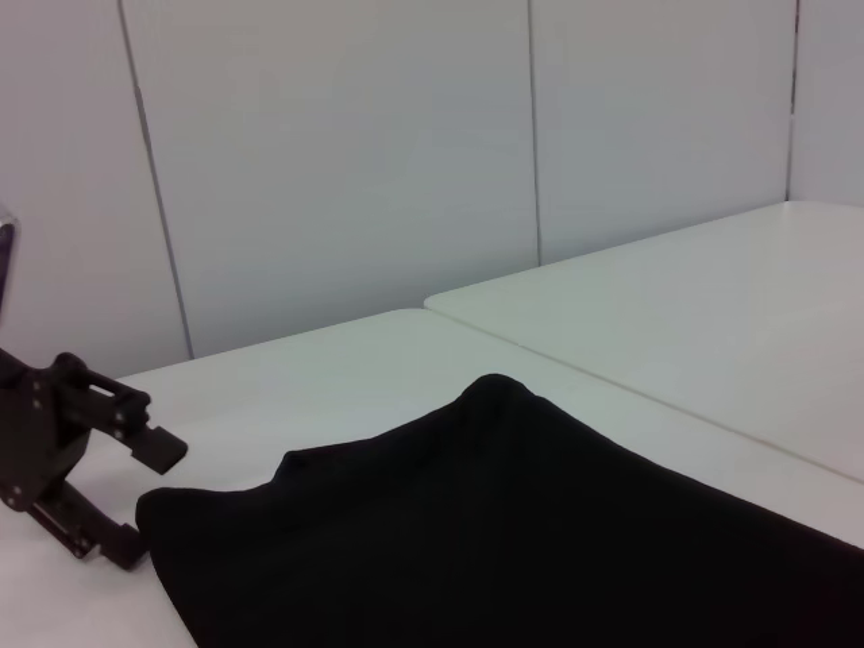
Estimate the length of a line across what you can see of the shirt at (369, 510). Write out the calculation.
Physical span ≈ 33.4 cm
Edges: (137, 510), (770, 510)
Span in the image = 770 − 137 = 633 px
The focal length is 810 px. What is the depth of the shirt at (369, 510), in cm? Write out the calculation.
Depth = focal length × physical span / span in the image = 810 × 33.4 / 633 = 42.7 cm
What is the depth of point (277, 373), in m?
0.670
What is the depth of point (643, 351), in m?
0.639
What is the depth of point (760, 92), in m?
1.015
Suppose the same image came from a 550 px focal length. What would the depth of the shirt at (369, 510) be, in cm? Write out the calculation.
Depth = focal length × physical span / span in the image = 550 × 33.4 / 633 = 29.0 cm
